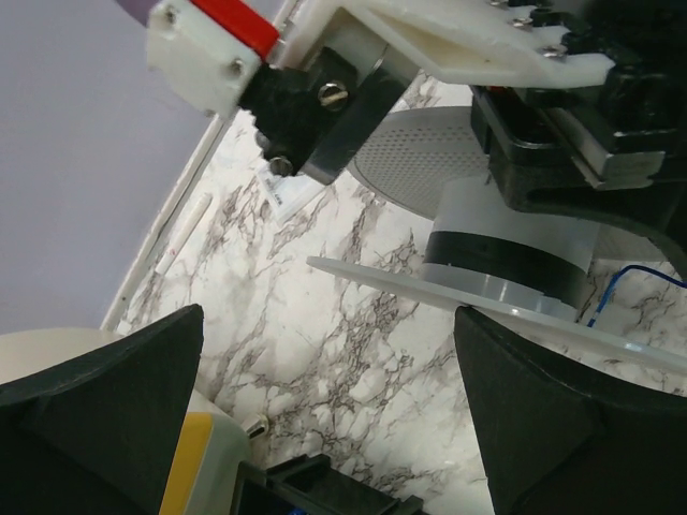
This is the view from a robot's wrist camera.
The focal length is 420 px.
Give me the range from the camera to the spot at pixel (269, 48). 78 millimetres.
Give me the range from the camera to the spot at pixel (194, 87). 79 millimetres.
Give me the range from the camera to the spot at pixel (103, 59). 424 millimetres.
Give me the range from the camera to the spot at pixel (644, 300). 274 millimetres.
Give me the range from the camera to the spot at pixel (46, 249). 502 millimetres.
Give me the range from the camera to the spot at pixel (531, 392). 87 millimetres.
